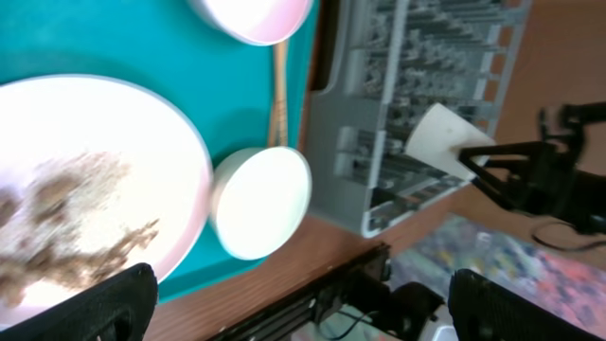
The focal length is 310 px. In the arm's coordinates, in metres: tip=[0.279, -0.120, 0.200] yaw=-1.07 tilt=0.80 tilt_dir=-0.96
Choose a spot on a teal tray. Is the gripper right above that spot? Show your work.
Teal tray: pixel (142, 42)
Spot straight below the gripper: (109, 144)
Error right in the image ≈ 0.039 m
Error up in the image ≈ 0.071 m
Image right, in the arm's axes = (cos(yaw), sin(yaw)) = (cos(-1.07), sin(-1.07)) = (0.480, -0.877)
Image up, in the arm's axes = (-sin(yaw), cos(yaw)) = (0.877, 0.480)
Move = error right × image right + error up × image up = 0.039 × (0.480, -0.877) + 0.071 × (0.877, 0.480) = (0.081, 0.000) m
Goal = tip + move = (0.279, -0.120) + (0.081, 0.000) = (0.360, -0.120) m
Length of the move = √(0.081² + 0.000²) = 0.081 m
Lined up (within 0.02 m)? 0.081 ≥ 0.02, so no
